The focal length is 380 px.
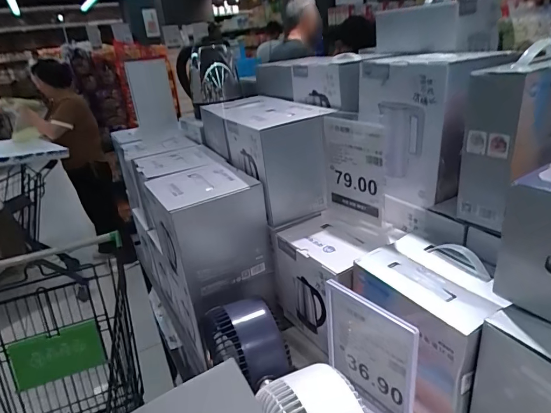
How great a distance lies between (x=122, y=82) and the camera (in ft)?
7.942

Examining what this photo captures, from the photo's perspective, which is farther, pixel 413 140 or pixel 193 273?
pixel 193 273

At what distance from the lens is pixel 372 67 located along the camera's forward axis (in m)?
0.701

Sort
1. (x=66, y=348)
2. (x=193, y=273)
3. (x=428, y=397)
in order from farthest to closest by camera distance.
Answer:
(x=66, y=348)
(x=193, y=273)
(x=428, y=397)

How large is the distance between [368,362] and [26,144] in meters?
2.458

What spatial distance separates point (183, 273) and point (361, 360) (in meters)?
0.372

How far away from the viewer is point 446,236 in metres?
0.615

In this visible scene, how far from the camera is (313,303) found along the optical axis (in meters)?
0.707

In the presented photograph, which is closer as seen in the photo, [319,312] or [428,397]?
[428,397]

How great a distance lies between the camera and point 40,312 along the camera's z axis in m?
1.176

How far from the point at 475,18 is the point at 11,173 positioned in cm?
235.3

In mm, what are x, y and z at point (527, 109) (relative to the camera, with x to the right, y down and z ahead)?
(323, -125, 488)

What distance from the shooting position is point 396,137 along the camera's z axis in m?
0.670

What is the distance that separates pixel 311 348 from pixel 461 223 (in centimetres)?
37.9

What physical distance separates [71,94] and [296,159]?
194.9 cm

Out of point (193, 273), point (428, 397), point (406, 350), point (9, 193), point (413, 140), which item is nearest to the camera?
point (406, 350)

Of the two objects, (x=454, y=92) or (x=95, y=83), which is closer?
(x=454, y=92)

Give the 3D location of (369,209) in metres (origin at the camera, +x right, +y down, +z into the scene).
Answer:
(0.184, 0.006, 0.742)

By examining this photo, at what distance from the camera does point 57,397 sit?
120.1cm

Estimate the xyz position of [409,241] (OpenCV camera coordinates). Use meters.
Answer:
(0.230, 0.060, 0.652)

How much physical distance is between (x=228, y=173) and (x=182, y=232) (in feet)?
0.527

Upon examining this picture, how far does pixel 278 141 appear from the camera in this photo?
2.429 ft

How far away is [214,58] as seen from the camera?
1072 millimetres
